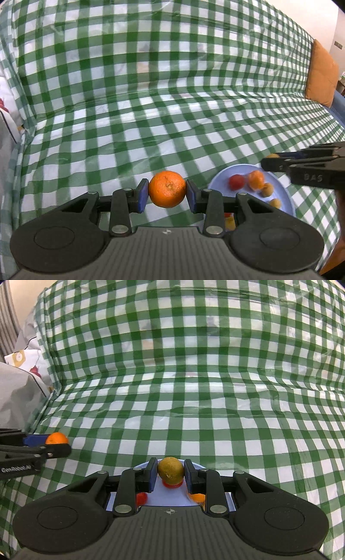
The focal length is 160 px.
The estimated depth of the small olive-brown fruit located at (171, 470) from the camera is 13.4 centimetres.
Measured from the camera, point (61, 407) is 41.3 centimetres away.
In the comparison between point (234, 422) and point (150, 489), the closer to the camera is point (150, 489).
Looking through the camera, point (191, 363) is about 44.7 centimetres away.
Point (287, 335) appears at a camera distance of 32.6 centimetres.
